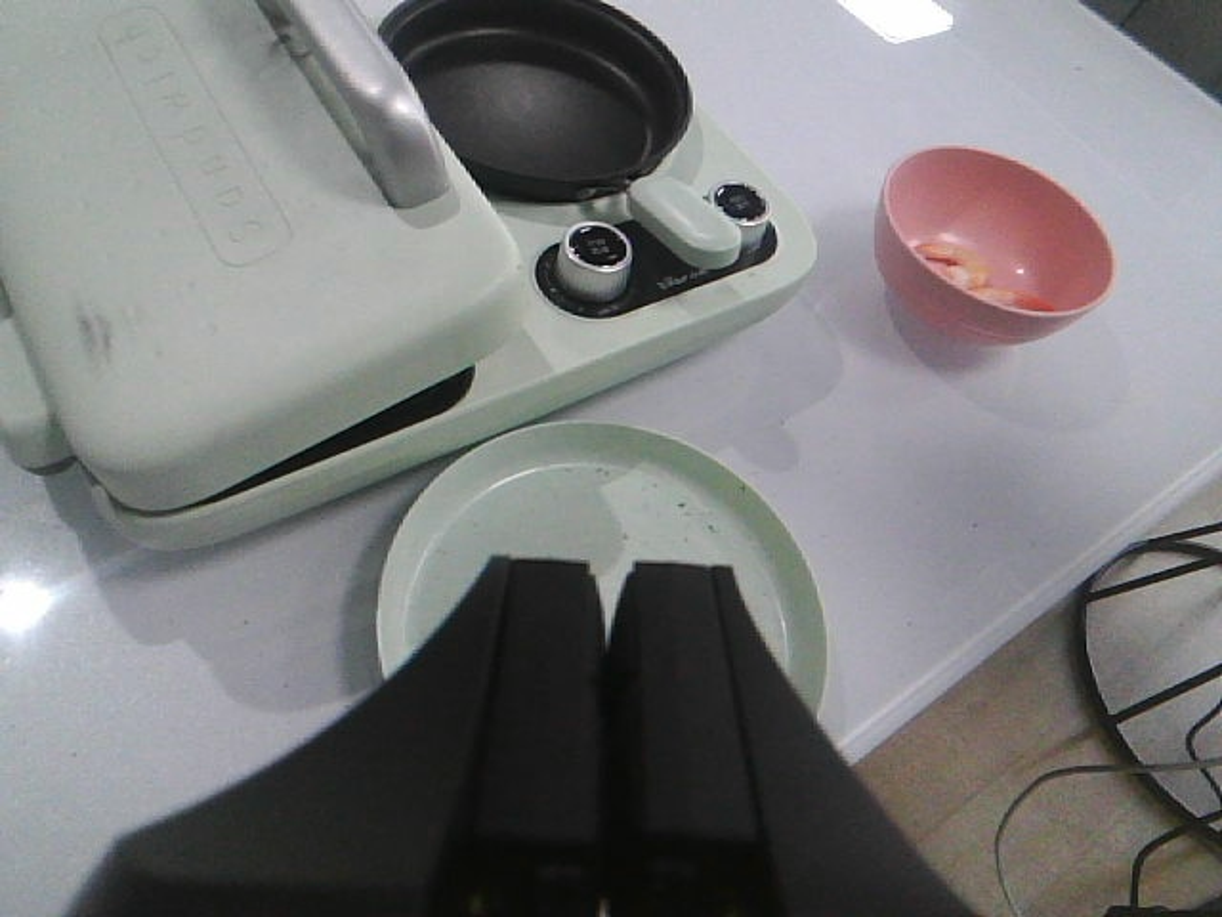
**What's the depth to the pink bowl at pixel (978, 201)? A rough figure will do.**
23 in

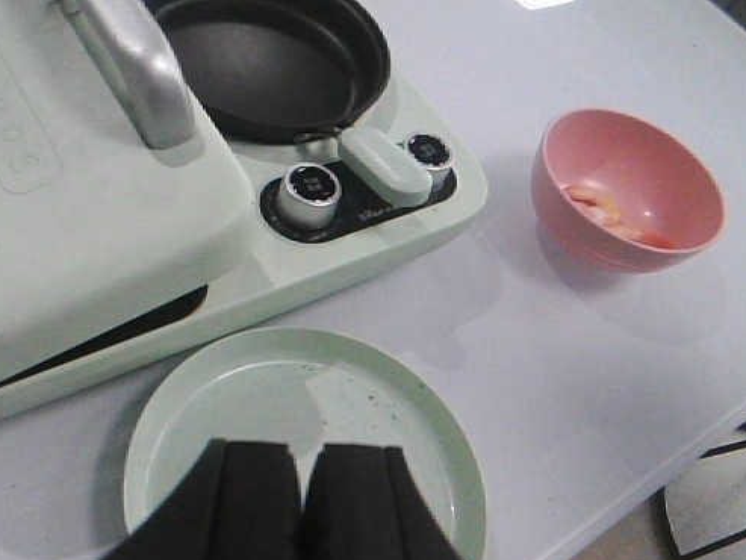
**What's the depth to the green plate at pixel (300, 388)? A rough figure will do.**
16 in

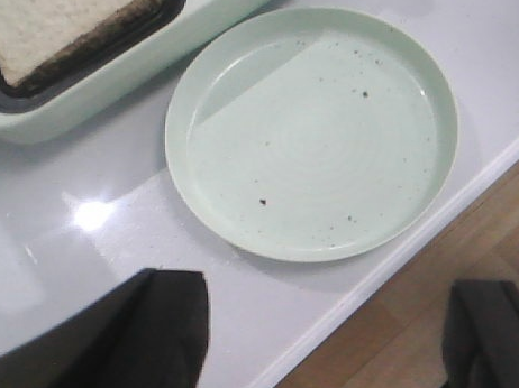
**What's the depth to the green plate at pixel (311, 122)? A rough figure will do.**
14 in

